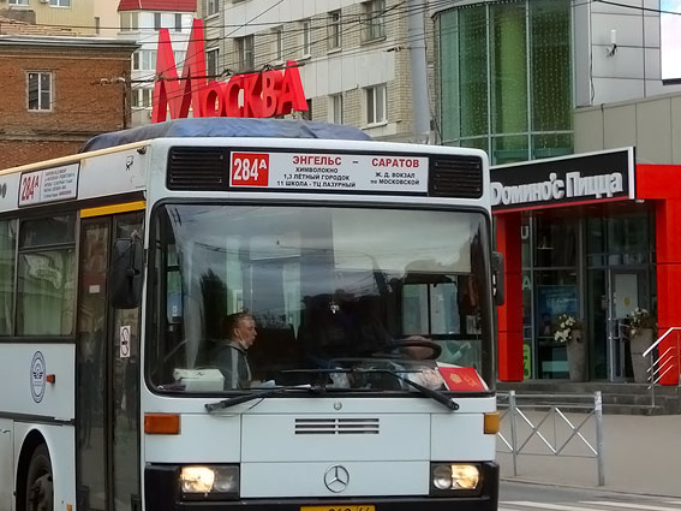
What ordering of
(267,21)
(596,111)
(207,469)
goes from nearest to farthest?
(207,469), (596,111), (267,21)

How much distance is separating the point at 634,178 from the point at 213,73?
2865 centimetres

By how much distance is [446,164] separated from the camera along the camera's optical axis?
43.2 feet

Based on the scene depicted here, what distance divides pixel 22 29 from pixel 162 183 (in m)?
66.2

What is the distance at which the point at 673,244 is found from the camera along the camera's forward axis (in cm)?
3911

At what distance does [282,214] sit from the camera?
1260 centimetres

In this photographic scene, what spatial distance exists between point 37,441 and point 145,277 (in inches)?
89.0

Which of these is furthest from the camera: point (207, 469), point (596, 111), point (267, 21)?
point (267, 21)

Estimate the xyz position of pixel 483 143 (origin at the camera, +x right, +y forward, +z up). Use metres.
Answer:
(3.25, 46.93, 2.55)

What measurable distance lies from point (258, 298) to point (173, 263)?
0.56 meters

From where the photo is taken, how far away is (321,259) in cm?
1260

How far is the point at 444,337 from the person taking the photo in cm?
1284

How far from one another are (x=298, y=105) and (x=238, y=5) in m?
14.9

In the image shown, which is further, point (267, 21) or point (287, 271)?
point (267, 21)

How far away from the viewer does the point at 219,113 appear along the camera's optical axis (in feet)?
181

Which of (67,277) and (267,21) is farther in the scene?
(267,21)

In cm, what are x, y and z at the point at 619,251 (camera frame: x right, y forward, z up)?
(584, 4353, 8)

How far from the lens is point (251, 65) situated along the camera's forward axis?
63.5 m

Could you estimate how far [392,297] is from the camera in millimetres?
12674

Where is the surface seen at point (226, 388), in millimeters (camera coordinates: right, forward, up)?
(-684, 12275, -800)

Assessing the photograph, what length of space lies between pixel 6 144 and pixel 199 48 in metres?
14.7

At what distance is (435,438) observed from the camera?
41.6 ft

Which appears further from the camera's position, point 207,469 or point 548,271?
point 548,271
